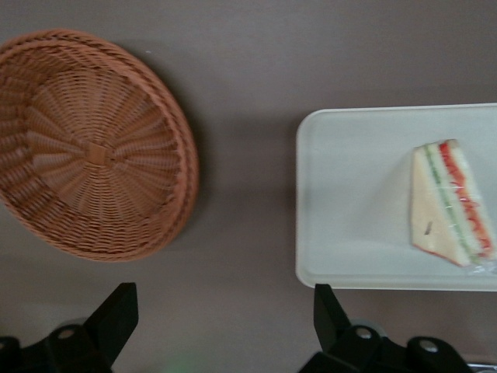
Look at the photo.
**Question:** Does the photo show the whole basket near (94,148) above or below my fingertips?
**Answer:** Above.

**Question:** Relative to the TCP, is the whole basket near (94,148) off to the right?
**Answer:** No.

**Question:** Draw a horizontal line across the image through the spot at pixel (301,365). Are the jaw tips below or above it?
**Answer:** Above.

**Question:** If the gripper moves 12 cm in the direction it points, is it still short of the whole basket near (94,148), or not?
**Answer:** Yes.

